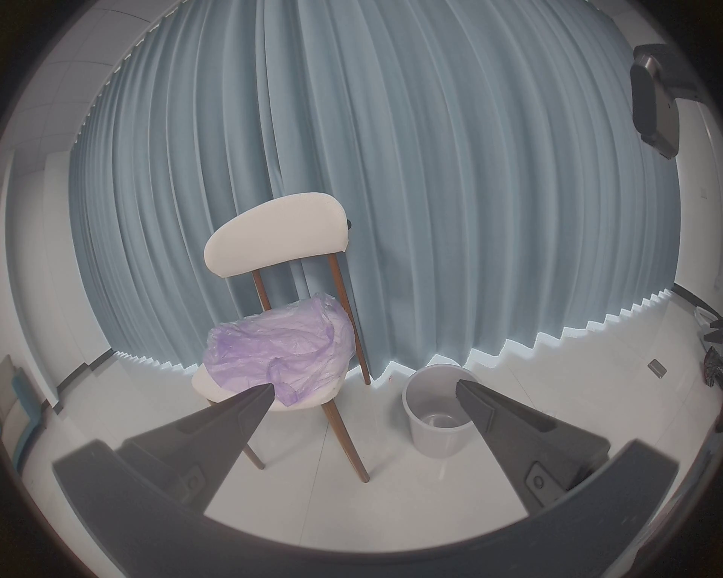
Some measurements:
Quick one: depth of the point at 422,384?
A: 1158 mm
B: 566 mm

B

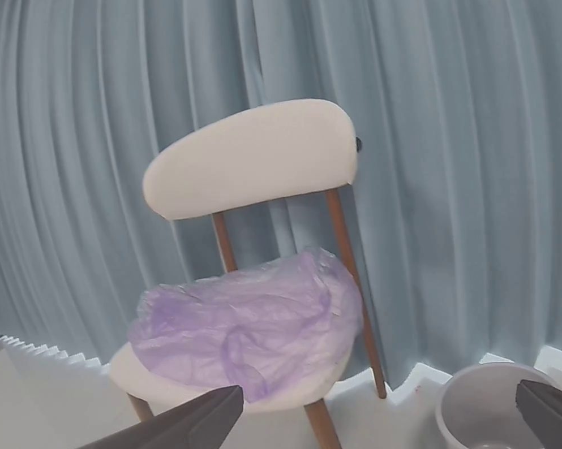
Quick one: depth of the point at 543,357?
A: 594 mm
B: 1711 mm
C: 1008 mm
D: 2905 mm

A

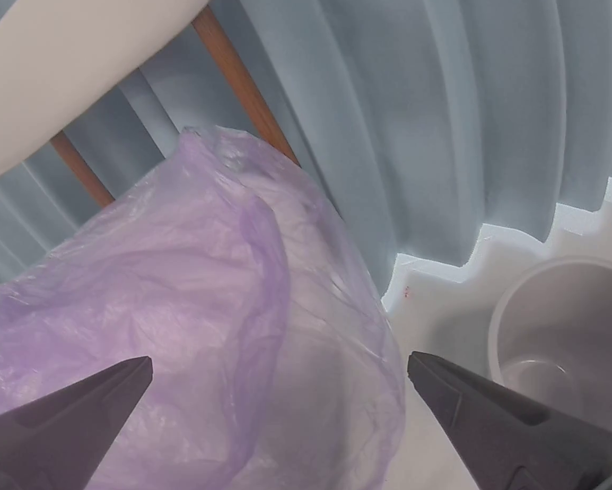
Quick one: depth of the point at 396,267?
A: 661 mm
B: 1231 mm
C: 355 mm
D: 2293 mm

A

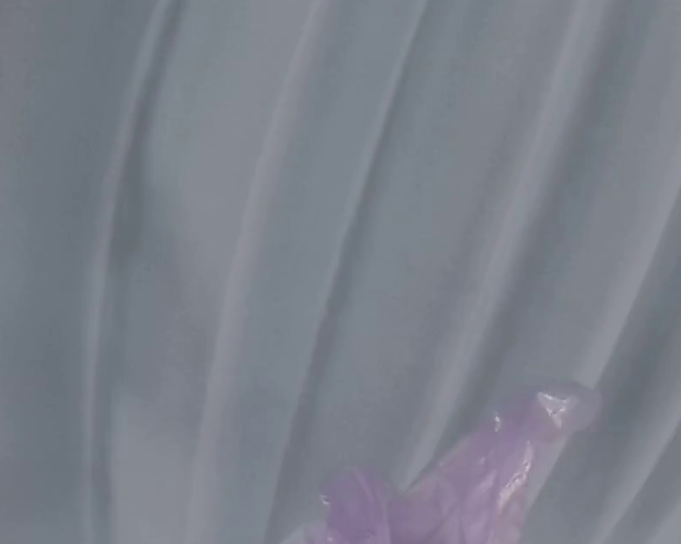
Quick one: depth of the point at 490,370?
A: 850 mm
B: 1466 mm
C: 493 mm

C

